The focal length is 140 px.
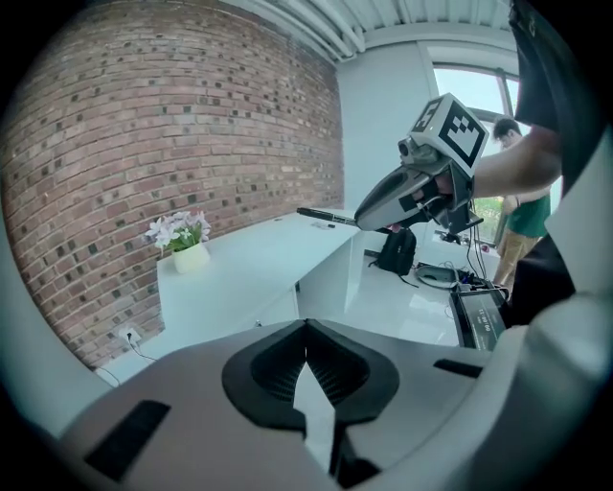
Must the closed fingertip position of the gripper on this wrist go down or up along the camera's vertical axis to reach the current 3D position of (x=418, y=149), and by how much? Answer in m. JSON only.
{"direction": "up", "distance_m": 0.172}

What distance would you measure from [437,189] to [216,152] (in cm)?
93.2

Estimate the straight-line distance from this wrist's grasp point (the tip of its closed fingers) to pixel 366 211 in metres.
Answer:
0.14

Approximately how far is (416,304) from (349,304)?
0.62 meters

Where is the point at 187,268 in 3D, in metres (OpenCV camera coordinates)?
(-0.403, 0.077, 0.404)

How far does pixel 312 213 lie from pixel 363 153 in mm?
1810

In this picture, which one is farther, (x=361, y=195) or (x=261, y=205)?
(x=361, y=195)

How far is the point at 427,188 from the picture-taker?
4.95 inches

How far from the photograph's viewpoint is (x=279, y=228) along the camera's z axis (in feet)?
2.60

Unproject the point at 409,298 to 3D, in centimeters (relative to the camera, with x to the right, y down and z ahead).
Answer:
(95.6, 49.1, 113.9)

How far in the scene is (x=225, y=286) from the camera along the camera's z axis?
13.97 inches

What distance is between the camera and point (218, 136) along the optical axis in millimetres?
614

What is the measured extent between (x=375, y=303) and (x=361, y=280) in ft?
1.10

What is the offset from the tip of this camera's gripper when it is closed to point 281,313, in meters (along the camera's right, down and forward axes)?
(-0.091, 0.165, 0.332)

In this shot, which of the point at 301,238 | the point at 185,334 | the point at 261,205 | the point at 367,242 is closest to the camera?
the point at 185,334

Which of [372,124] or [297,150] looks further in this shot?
[372,124]

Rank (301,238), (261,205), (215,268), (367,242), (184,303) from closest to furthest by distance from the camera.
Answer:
(184,303), (215,268), (301,238), (261,205), (367,242)

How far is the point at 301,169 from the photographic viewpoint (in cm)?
115.9

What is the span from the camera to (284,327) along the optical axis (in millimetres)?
94

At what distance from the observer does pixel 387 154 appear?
1352 millimetres

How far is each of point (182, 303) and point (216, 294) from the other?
0.318 feet

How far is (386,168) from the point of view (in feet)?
4.66

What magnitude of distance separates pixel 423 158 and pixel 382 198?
0.07 metres

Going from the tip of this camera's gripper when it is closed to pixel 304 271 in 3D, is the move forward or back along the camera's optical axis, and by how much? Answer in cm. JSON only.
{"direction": "forward", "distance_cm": 29.5}

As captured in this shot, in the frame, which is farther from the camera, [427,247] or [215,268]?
[427,247]

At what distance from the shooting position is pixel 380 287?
4.404 feet

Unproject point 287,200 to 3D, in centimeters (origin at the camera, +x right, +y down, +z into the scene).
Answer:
(-15.2, -36.4, 113.0)
